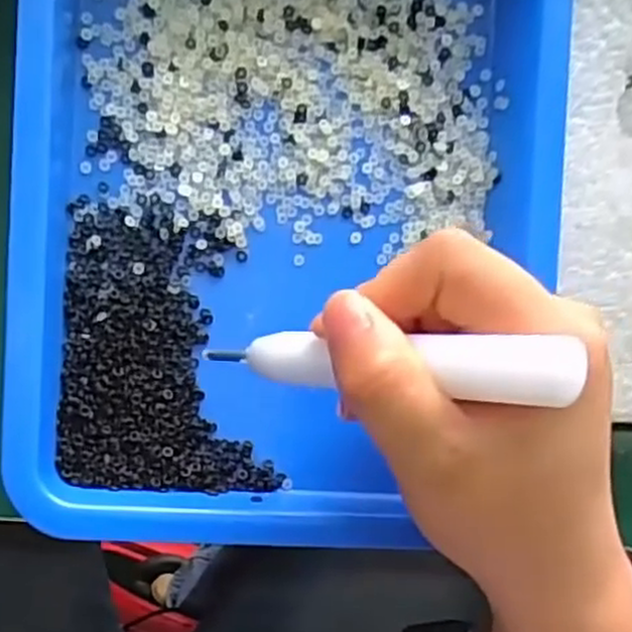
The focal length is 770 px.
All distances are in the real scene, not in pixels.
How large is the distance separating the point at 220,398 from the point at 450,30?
15.2 centimetres

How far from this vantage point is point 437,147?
0.295 meters

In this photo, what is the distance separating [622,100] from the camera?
298 millimetres

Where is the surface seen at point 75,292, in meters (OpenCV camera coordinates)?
(-0.080, -0.007, 0.251)

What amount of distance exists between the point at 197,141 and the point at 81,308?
0.069 m

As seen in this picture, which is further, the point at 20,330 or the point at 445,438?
the point at 20,330

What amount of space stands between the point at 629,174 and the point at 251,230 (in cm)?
12.9

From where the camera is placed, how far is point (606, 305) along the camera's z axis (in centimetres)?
28.5

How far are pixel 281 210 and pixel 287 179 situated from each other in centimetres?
1.0

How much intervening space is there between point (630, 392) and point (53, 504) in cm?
19.9

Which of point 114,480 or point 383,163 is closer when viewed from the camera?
point 114,480

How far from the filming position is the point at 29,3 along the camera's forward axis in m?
0.244

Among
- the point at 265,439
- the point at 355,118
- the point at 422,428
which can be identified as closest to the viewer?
the point at 422,428

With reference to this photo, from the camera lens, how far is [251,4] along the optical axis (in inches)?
11.23

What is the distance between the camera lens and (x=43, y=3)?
9.67 inches

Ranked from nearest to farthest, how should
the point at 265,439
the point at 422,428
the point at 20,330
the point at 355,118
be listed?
the point at 422,428 < the point at 20,330 < the point at 265,439 < the point at 355,118

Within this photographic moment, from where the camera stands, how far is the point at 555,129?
0.929ft

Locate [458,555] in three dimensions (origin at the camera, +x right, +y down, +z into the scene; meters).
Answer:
(0.038, 0.065, 0.207)

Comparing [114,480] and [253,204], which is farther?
[253,204]

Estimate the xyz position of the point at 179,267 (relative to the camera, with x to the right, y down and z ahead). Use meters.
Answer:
(-0.047, -0.015, 0.263)

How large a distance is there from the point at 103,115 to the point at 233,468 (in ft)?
0.408

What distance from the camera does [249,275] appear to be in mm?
270

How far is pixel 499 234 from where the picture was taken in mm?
290
